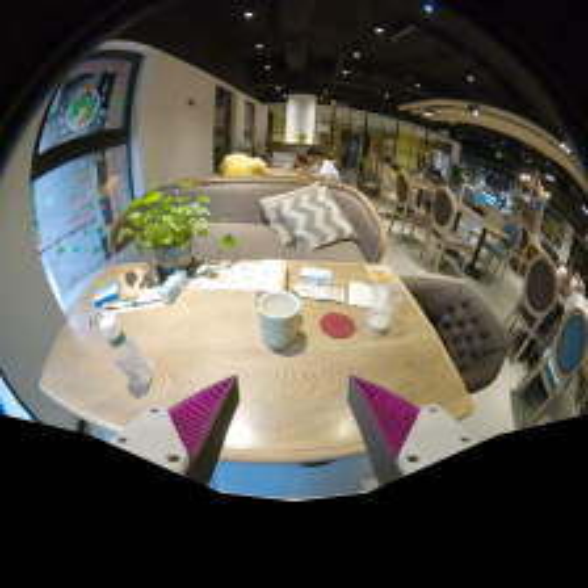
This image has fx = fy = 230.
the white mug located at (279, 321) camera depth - 43 centimetres
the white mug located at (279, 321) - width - 8 centimetres
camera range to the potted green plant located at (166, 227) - 56 centimetres
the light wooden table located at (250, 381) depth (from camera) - 42 centimetres
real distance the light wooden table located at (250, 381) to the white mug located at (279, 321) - 13 centimetres
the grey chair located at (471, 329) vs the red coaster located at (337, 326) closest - the red coaster
